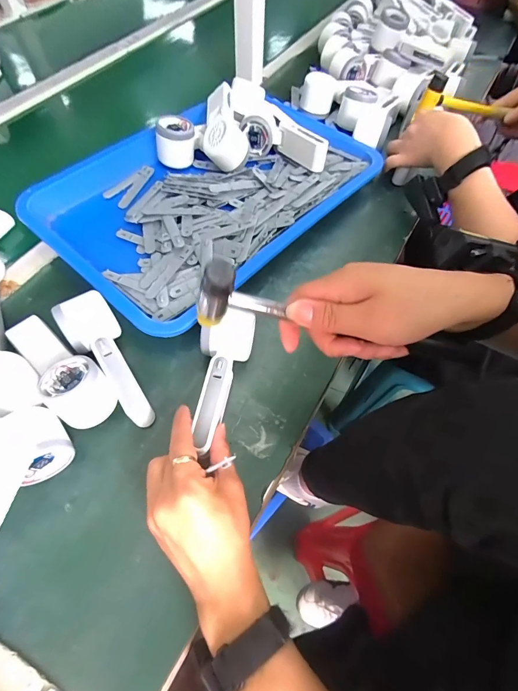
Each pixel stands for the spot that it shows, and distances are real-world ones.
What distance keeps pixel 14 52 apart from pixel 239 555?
141.3 centimetres

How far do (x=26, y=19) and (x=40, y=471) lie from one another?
1.275 meters

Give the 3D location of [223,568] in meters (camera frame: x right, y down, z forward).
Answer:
(-0.027, 0.171, 0.234)

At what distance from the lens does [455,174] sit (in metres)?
0.473

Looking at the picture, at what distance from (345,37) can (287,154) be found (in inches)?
15.96

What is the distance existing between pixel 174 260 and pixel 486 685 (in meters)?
0.606

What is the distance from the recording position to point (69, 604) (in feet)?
0.839

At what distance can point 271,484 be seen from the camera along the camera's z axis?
32.1 cm

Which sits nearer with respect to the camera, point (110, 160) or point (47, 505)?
point (47, 505)

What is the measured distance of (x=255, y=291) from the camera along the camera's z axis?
0.457m

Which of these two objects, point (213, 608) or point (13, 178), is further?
point (13, 178)

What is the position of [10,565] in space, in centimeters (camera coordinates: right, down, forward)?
(-22.0, 19.6, 26.7)

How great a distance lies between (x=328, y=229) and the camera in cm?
51.8

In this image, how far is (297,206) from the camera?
1.660 feet

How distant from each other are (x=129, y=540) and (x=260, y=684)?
0.158 metres

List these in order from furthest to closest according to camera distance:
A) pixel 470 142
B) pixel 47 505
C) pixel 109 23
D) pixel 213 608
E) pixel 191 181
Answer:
pixel 109 23 > pixel 191 181 > pixel 470 142 > pixel 47 505 > pixel 213 608

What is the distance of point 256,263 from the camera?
441 millimetres

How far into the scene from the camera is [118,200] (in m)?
0.533

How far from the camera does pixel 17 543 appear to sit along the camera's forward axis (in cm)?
27.8

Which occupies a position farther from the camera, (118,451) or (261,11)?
(261,11)

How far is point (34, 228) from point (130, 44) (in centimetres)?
71.6

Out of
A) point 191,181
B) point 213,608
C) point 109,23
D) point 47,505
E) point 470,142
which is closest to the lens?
point 213,608

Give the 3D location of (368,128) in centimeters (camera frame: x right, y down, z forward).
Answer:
(19.2, -37.7, 63.8)
